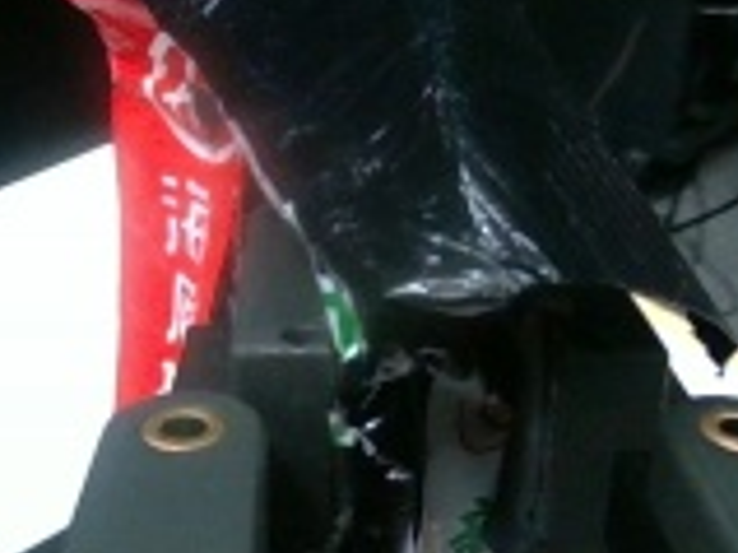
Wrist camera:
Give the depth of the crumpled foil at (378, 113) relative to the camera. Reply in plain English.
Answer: About 8.9 cm from the camera.
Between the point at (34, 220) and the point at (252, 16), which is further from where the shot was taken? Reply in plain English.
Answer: That's the point at (34, 220).
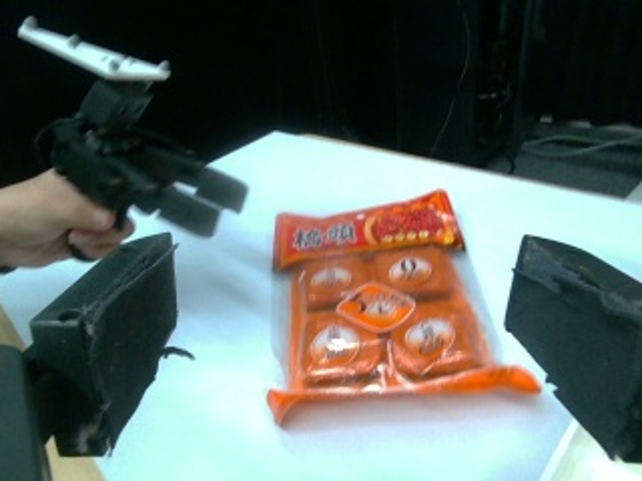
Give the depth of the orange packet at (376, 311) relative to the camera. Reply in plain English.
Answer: About 33.9 cm from the camera.
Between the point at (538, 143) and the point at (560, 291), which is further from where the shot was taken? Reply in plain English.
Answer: That's the point at (538, 143).
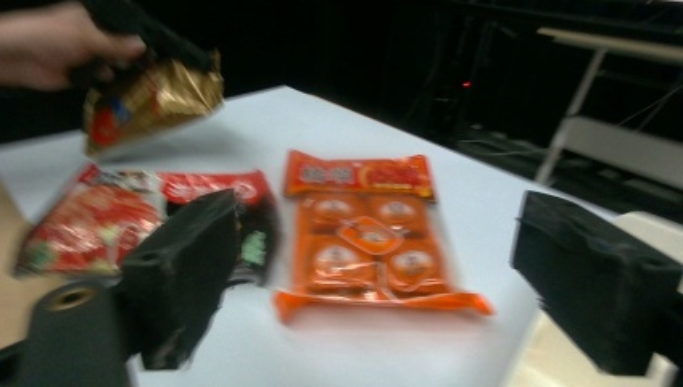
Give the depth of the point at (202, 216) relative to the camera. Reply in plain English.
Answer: About 7.8 cm from the camera.
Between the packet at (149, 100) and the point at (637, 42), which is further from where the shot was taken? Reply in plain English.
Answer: That's the point at (637, 42).
